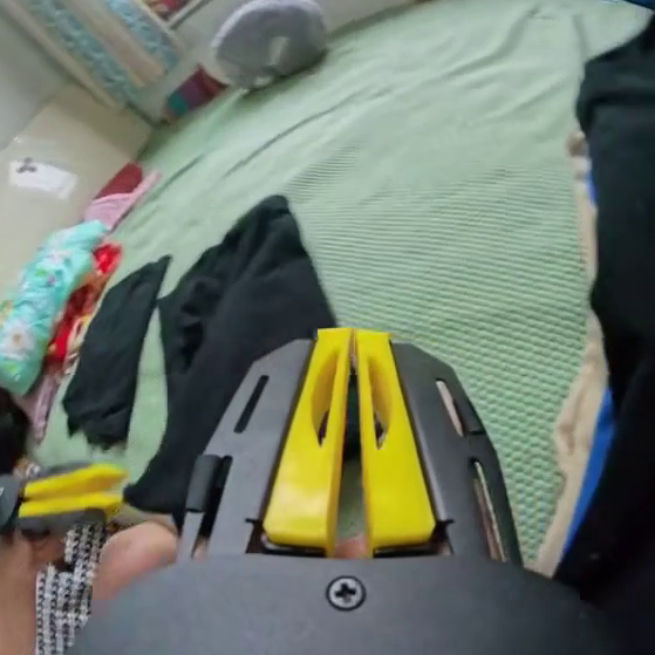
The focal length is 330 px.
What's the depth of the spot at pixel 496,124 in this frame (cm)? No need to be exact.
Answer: 33 cm
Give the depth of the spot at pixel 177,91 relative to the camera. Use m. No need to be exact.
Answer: 1.32 m
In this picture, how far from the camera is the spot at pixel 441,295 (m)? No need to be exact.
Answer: 0.27 m
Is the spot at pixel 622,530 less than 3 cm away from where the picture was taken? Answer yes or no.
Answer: no
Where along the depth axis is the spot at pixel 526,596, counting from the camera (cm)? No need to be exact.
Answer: 4 cm
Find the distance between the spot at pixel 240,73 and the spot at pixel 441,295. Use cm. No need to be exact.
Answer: 118 cm
